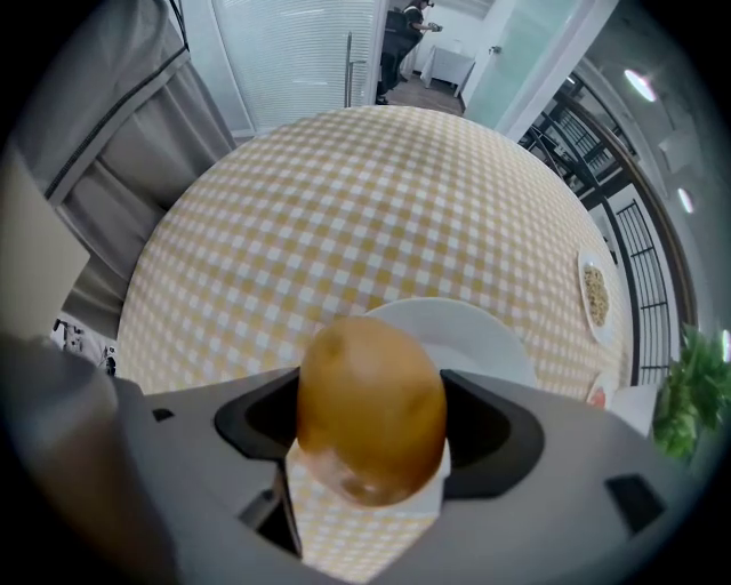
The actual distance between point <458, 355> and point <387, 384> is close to 3.1 inches.
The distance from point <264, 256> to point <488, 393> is 6.6 inches.
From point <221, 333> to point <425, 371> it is 5.7 inches.
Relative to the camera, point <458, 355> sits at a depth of 4.5 inches.
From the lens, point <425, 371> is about 2.7 inches away.
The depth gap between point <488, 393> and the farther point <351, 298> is 2.4 inches.
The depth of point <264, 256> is 4.9 inches.
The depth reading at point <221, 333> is 4.2 inches.
